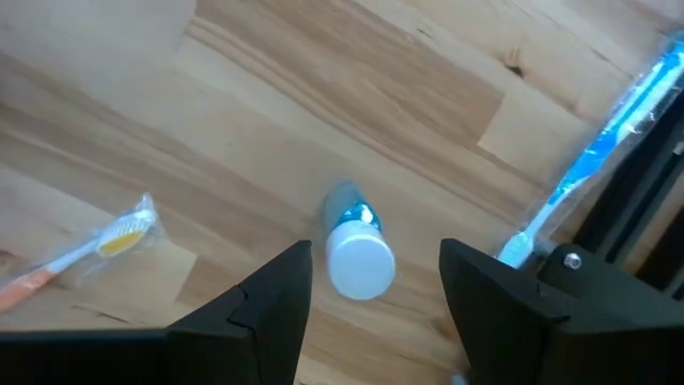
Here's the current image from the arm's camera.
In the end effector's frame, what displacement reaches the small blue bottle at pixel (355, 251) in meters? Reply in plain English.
To touch the small blue bottle at pixel (355, 251), the robot must shift its gripper 0.009 m to the left, 0.001 m down and 0.001 m forward.

